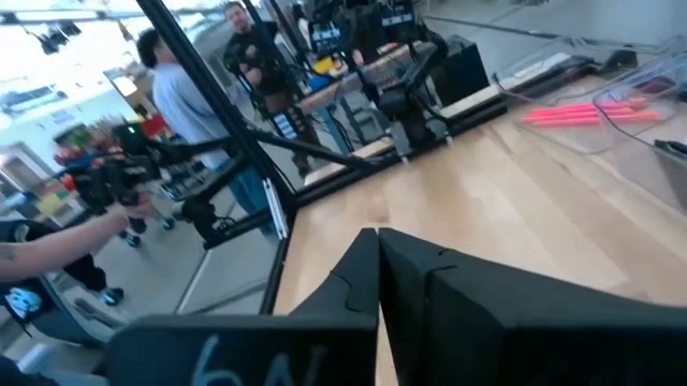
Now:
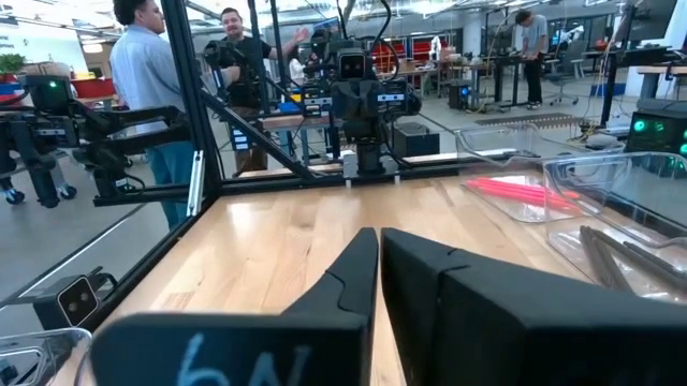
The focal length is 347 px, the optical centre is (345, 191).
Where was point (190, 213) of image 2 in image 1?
[282, 237]
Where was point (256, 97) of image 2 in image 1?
[283, 80]
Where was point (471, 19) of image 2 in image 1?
out of view
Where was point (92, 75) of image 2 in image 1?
[141, 116]
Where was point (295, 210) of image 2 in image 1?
[367, 205]
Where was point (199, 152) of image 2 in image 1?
[266, 181]
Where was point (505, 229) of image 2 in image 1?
[572, 168]
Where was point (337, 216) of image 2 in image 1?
[406, 199]
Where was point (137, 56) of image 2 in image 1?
[173, 95]
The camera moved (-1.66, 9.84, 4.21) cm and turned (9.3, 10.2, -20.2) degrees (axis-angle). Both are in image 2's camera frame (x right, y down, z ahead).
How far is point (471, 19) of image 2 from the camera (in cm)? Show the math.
In image 1: out of view, so can't triangulate
Depth ≈ 428.0 cm
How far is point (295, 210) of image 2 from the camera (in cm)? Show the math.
In image 1: (367, 205)
Lens distortion: small
Without the rotation = (367, 205) rotated by (-9.3, -10.2, 20.2) degrees = (290, 257)
Disparity in y = 257 − 210 = 47 px
Pixels from centre = 257 − 191 = 66 px
Depth = (focal length × move down − pixels from centre × move ahead) / disparity = (347 × 9.84 − 66 × 4.21) / 47 = (3414.48 − 277.86) / 47 = 3136.62 / 47 = 66.7 cm
